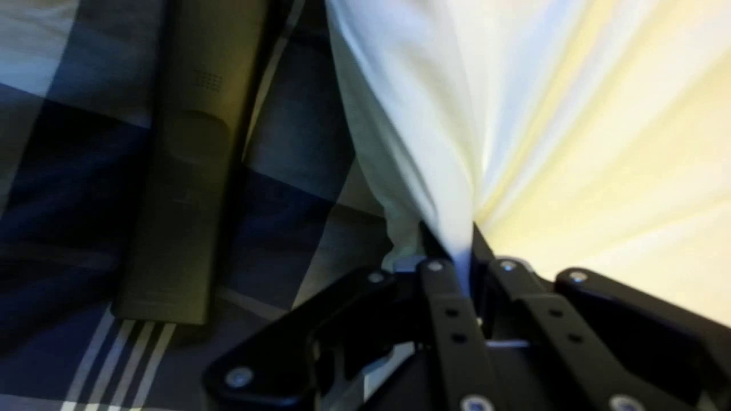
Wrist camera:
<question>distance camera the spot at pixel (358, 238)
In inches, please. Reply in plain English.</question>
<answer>It's roughly 10.0 in from the lens.</answer>
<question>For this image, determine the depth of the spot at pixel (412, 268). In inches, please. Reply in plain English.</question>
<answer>Roughly 5.3 in.</answer>
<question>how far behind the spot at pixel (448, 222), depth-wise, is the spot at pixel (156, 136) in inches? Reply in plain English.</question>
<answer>By about 2.5 in.</answer>
